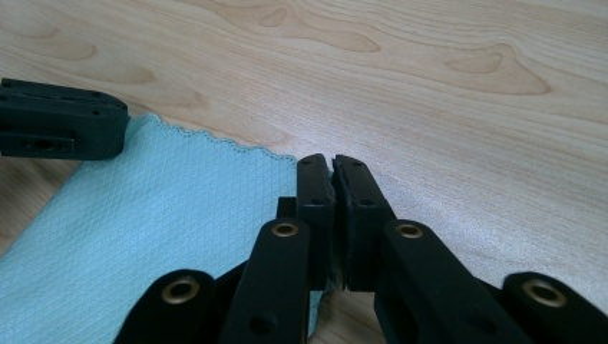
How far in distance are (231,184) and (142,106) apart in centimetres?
6.8

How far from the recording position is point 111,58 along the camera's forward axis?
0.172m

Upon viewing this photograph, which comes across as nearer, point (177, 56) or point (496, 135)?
point (496, 135)

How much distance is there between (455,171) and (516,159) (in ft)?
0.069

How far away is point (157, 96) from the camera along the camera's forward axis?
153mm

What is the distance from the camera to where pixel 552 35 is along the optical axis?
0.125 meters

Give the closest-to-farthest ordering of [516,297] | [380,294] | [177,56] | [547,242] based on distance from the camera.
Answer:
[516,297] → [380,294] → [547,242] → [177,56]

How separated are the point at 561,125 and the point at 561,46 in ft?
0.122

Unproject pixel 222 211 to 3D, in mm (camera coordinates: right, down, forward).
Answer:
(-31, 15, 120)

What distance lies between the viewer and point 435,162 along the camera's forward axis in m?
0.113

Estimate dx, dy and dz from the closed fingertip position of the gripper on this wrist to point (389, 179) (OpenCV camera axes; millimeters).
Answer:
(22, -4, 1)

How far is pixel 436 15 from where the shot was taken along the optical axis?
141mm

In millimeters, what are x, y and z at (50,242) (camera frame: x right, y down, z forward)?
(-105, 30, 129)

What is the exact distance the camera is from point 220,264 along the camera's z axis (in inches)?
4.09

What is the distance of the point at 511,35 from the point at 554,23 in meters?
0.017

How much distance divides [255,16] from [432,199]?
12.8cm

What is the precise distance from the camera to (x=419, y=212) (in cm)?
10.6

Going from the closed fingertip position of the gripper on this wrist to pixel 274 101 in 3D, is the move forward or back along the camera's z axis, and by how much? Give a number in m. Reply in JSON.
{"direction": "forward", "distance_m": 0.026}

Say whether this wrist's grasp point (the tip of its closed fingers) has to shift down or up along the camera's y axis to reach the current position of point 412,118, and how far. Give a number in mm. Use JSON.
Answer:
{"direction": "up", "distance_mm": 28}

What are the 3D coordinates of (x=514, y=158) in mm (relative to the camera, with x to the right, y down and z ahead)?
(73, -5, 108)

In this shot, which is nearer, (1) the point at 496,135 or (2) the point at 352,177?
(2) the point at 352,177

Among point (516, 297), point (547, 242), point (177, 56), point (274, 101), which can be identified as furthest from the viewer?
point (177, 56)

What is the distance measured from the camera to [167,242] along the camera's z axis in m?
0.119

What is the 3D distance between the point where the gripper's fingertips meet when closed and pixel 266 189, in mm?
24

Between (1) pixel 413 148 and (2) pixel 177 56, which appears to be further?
(2) pixel 177 56

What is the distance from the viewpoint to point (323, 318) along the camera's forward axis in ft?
0.322

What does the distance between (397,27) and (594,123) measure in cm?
8.4
